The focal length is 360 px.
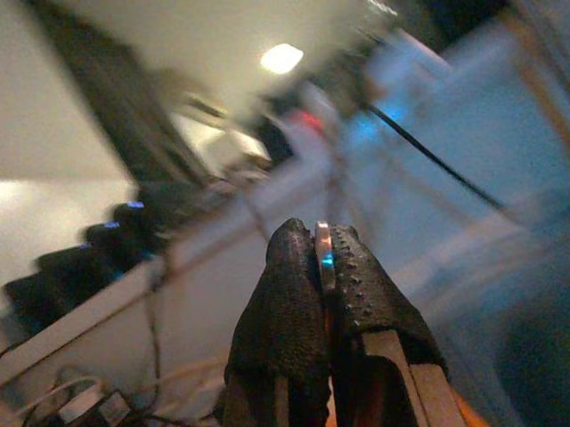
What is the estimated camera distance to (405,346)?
6.0 centimetres

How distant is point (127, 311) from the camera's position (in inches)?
20.45

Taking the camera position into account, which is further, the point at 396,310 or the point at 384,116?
the point at 384,116

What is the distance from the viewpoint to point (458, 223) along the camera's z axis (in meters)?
0.444

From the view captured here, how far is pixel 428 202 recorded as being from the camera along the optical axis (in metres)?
0.447

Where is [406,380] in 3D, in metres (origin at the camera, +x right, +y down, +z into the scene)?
(0.018, 0.026, 0.055)

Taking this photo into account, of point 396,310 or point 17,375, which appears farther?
point 17,375

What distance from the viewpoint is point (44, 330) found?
534mm

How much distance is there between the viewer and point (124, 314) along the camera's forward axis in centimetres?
52.1

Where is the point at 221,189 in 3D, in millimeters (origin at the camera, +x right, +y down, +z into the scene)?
(-80, -28, 428)

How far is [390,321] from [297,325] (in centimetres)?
1.6

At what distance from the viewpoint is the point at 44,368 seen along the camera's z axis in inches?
21.78

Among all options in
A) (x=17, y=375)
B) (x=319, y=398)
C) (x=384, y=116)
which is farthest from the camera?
(x=17, y=375)

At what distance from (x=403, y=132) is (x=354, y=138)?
0.060 metres

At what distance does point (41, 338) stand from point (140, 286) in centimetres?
18.9

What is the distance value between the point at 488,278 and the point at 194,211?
13.37 inches

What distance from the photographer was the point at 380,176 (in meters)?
0.448

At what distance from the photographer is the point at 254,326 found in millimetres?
64

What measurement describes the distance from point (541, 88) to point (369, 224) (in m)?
0.247

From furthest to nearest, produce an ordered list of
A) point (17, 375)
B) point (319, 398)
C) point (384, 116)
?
point (17, 375)
point (384, 116)
point (319, 398)

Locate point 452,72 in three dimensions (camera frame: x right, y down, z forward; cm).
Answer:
(18.6, -16.0, 40.3)

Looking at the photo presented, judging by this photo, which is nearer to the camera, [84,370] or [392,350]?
[392,350]

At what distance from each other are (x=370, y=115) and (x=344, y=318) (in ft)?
1.277
